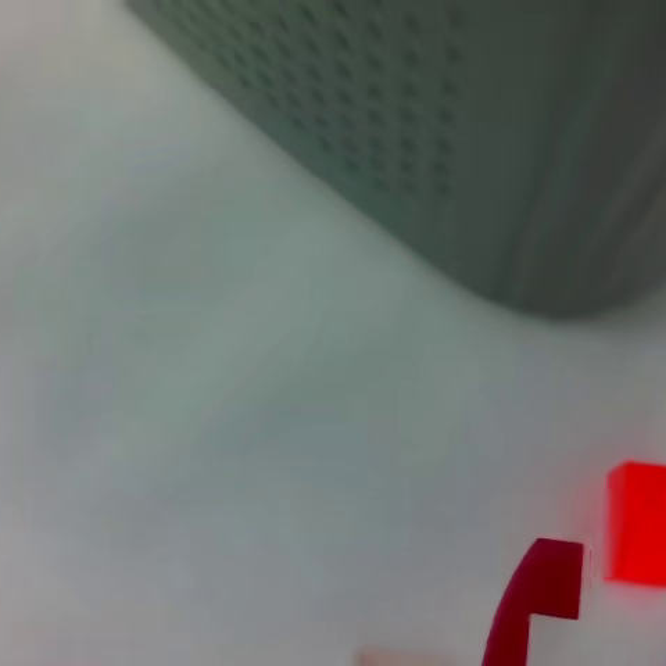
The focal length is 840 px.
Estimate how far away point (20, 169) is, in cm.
31.5
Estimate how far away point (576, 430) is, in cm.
26.0
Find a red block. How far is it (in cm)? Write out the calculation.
Pixel: (647, 493)
Opposite edges: (644, 583), (647, 463)
Apparent size = √((647 − 644)² + (583 − 463)²) = 120 px
Physical size ≈ 3.3 cm
Distance from the camera = focal length × physical size / apparent size = 840 × 3.3 / 120 = 23.1 cm
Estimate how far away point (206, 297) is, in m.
0.290
